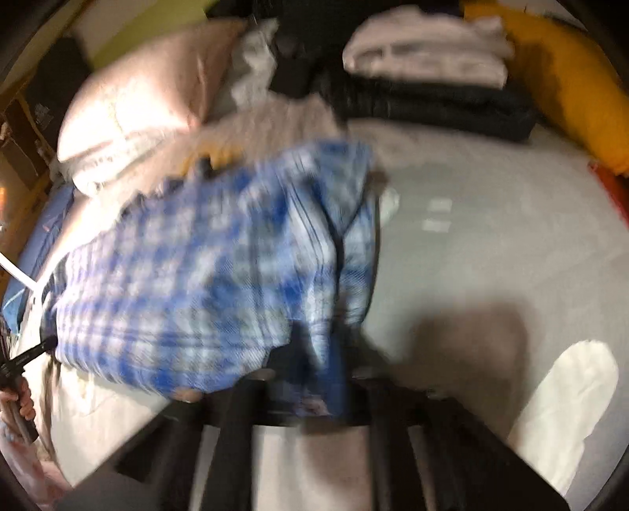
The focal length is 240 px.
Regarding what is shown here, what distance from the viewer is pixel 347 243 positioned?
5.82 inches

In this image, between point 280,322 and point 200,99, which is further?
point 200,99

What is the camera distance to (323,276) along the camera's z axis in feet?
0.426

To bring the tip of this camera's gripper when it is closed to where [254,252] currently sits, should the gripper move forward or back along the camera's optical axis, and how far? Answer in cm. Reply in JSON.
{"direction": "forward", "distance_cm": 2.7}

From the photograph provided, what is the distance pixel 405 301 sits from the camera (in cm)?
13.2

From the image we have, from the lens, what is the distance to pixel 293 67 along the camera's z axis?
33.3 cm

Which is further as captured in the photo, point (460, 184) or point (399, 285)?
point (460, 184)

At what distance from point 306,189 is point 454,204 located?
113mm

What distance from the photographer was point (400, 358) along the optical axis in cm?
11.6

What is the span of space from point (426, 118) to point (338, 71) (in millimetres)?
137

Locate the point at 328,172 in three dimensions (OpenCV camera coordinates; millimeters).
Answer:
(11, -63, 155)

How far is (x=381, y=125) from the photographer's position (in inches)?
9.81

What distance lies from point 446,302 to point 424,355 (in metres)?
0.034

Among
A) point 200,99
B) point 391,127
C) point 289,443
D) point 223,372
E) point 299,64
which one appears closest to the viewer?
point 289,443

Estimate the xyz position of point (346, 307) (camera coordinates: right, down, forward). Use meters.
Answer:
(0.019, 0.024, 0.135)

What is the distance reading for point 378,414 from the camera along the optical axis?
63mm

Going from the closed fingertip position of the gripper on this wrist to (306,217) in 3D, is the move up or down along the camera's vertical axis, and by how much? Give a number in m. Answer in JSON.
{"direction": "up", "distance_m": 0.065}

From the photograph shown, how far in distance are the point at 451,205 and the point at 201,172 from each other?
0.269 m

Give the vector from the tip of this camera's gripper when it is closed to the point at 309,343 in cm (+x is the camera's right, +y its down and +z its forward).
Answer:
(-0.3, 0.2, -1.5)

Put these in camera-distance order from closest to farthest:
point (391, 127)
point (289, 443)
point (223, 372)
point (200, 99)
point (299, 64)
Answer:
point (289, 443)
point (223, 372)
point (391, 127)
point (299, 64)
point (200, 99)

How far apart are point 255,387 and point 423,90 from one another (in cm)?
31.3

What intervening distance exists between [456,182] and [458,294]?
10.5 cm

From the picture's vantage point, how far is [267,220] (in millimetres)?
161

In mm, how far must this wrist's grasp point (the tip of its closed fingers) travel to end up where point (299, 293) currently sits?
23

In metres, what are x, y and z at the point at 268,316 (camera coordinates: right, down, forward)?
(-0.026, 0.030, 0.138)

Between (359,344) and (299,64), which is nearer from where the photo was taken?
(359,344)

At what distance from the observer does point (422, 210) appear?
0.538 feet
